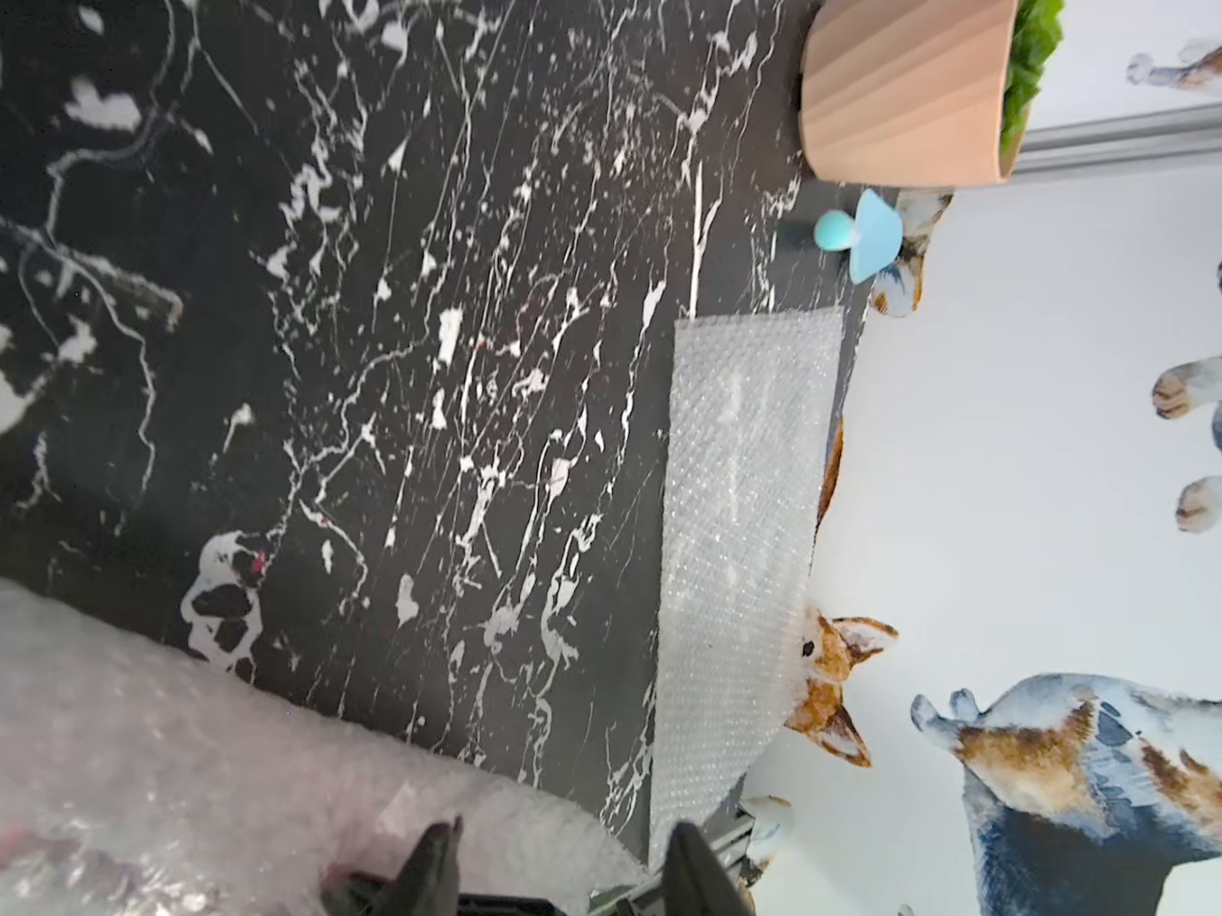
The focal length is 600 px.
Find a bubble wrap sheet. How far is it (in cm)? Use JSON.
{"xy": [753, 367], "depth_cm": 43.2}
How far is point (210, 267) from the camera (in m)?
0.167
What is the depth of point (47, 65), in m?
0.134
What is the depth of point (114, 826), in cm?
12.5
